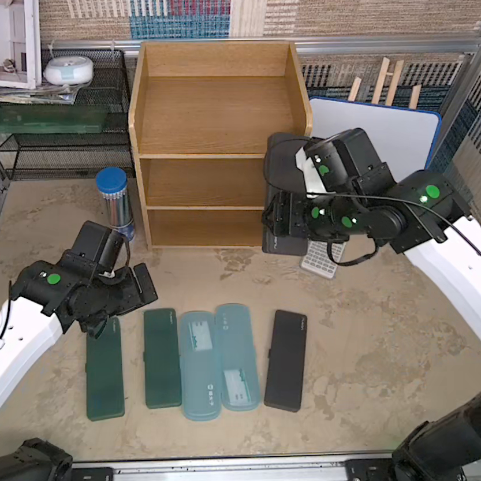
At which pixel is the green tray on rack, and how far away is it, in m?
(8, 119), 1.008 m
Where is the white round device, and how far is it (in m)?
(59, 70), 0.873 m
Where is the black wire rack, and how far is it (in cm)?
(94, 134), 95.9 cm
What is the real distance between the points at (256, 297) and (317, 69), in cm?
55.5
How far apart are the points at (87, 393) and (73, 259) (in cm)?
37.5
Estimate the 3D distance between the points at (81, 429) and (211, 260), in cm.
45.4
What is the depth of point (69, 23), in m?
0.93
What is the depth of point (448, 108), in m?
1.09
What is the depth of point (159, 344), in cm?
90.1
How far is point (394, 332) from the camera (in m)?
0.93
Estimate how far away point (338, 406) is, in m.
0.84
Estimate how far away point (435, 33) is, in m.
0.96
